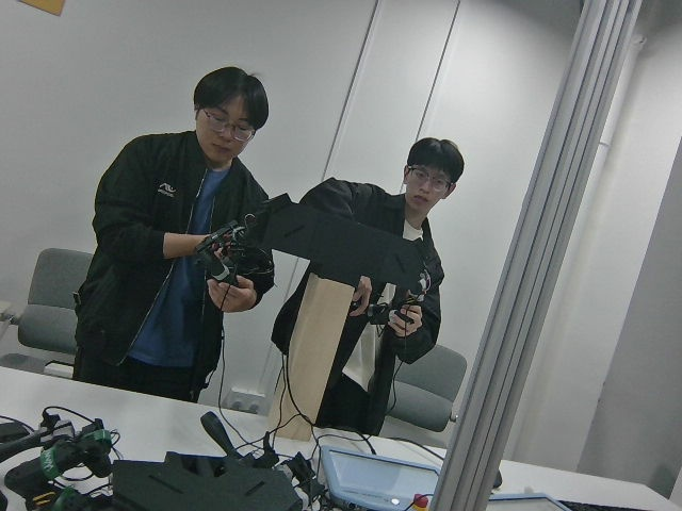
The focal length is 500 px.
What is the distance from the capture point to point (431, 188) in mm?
1492

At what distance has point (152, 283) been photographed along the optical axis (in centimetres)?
139.8

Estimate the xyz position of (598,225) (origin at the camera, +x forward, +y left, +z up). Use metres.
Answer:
(2.468, -1.279, 0.166)

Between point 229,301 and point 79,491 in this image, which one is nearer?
point 79,491

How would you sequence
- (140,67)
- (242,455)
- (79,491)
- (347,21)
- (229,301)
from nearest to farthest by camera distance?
(79,491), (242,455), (229,301), (140,67), (347,21)

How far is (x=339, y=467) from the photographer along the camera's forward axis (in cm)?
104.3

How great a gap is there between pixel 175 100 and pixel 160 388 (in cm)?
139.2

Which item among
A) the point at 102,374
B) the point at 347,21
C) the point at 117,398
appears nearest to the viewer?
the point at 117,398

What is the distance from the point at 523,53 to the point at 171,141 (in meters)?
2.062

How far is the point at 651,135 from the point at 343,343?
1906 mm

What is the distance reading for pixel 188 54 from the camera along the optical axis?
7.468 feet

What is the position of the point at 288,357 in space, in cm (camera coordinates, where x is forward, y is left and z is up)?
(120.9, 13.0, -24.1)

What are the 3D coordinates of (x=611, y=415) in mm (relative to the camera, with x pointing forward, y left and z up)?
(2259, -1231, -720)

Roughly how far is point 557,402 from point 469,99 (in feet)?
5.251

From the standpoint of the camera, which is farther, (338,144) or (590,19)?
(338,144)

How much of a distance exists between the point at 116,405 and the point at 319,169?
1.608 m

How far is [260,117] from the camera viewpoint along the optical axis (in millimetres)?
1383

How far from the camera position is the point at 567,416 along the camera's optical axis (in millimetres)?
2357

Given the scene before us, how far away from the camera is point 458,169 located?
1.494 m

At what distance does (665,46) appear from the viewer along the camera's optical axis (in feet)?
7.819

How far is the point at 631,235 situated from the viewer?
2291 millimetres

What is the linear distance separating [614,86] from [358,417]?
1.136 m

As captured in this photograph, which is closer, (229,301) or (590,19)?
(590,19)
